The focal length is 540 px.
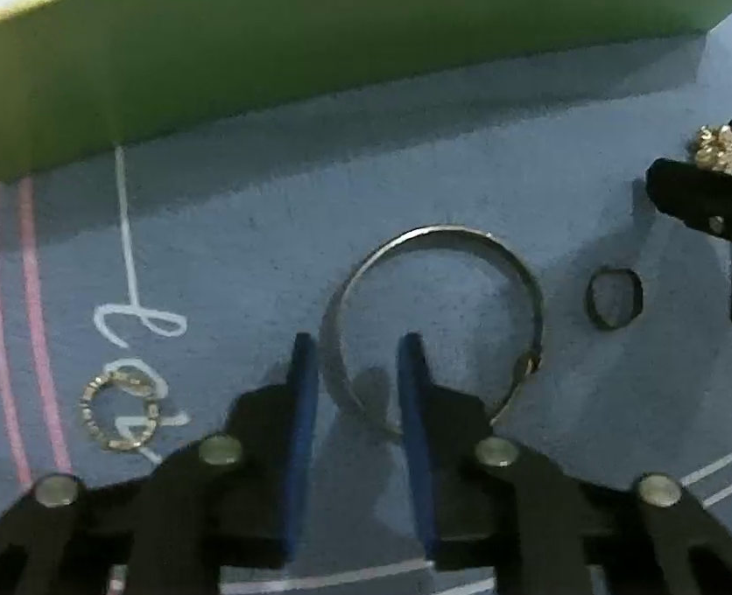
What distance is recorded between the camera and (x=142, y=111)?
4.77 inches

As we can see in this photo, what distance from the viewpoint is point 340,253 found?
0.475 feet

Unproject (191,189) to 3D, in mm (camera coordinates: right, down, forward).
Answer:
(-48, -29, 140)

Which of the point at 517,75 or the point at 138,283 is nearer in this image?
the point at 138,283

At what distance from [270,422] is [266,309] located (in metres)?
0.053

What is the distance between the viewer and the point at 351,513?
0.140m

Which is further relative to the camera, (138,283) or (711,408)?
(711,408)

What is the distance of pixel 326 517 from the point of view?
0.139 meters

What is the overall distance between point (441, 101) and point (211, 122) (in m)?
0.068

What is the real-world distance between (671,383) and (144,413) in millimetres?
160

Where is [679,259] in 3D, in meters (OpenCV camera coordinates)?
(0.106, -0.009, 0.161)

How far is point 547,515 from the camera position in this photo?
0.069 meters

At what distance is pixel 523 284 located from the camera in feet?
0.497

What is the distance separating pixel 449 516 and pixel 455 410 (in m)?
0.026

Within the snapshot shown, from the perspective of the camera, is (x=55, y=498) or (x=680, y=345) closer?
(x=55, y=498)

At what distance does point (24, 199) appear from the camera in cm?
13.2

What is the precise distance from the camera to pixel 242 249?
0.141 m

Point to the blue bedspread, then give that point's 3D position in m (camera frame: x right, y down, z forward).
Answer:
[266, 234], at (-0.027, -0.017, 0.142)
